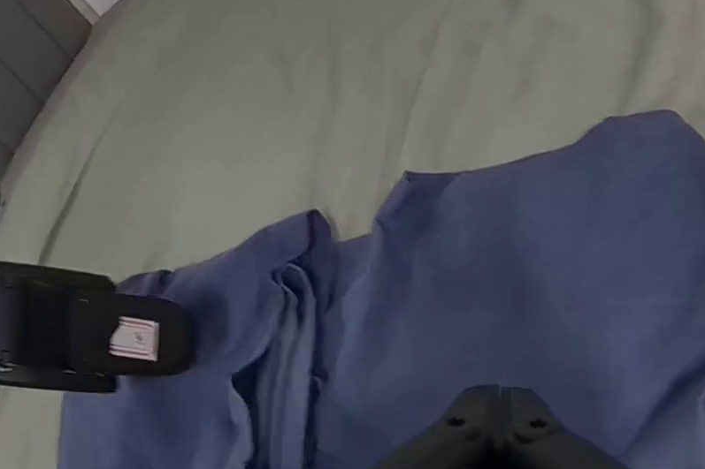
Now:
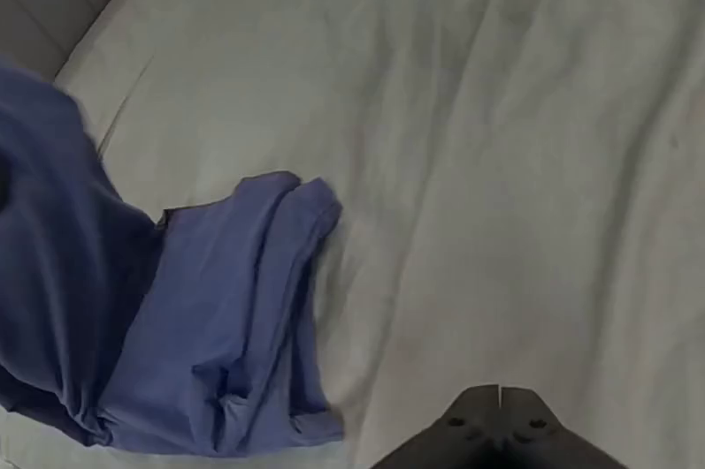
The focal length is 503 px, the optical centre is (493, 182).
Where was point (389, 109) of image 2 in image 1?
[343, 150]
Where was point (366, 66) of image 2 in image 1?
[321, 106]
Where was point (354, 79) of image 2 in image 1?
[309, 120]
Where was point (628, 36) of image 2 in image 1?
[580, 59]
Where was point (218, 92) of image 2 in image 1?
[181, 139]
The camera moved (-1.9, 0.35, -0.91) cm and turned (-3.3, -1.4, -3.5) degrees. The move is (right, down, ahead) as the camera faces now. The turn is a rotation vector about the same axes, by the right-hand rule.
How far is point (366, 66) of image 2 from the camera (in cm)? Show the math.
In image 1: (321, 106)
Lens distortion: too large to triangulate
Depth by eye ≈ 36.7 cm
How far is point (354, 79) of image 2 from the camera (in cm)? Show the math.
In image 1: (309, 120)
Lens distortion: too large to triangulate
Depth by eye ≈ 36.4 cm
